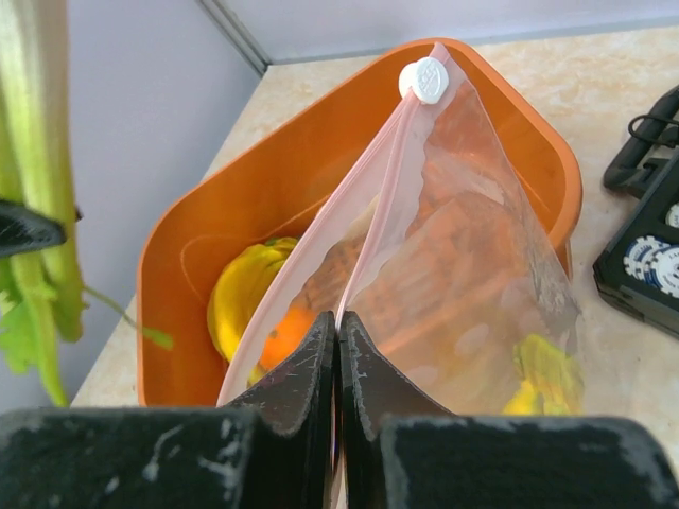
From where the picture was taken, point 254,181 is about 51 centimeters away.
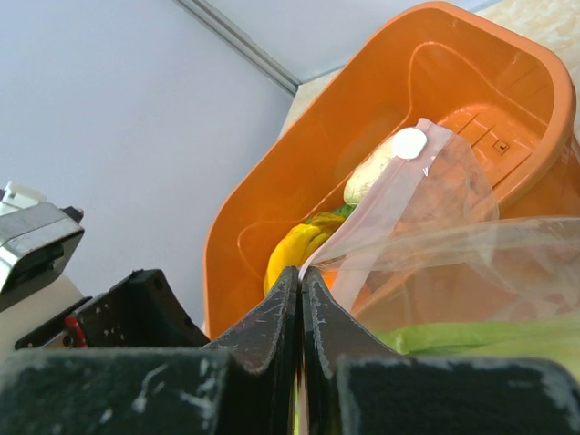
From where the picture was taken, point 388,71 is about 45 centimeters away.
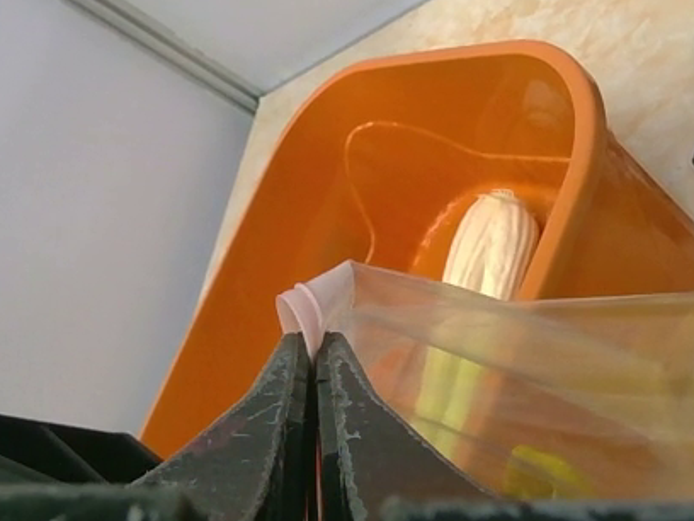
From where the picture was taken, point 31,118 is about 87 centimeters away.
